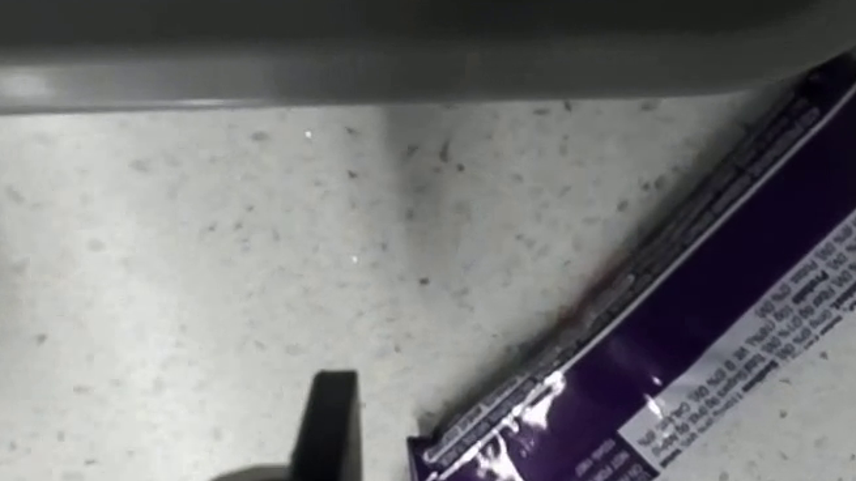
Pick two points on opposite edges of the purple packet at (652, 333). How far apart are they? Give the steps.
True span ≈ 3.5 cm
Opposite edges: (605, 281), (724, 414)
Span in pixels = √((724 - 605)² + (414 - 281)²) = 178 px
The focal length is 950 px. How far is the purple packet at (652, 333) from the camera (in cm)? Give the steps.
Depth = focal length × true span / span in pixels = 950 × 3.5 / 178 = 18.7 cm
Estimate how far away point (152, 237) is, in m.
0.195
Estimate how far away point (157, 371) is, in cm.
20.7
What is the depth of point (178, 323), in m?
0.203
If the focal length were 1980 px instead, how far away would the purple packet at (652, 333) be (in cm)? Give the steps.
Depth = focal length × true span / span in pixels = 1980 × 3.5 / 178 = 38.9 cm
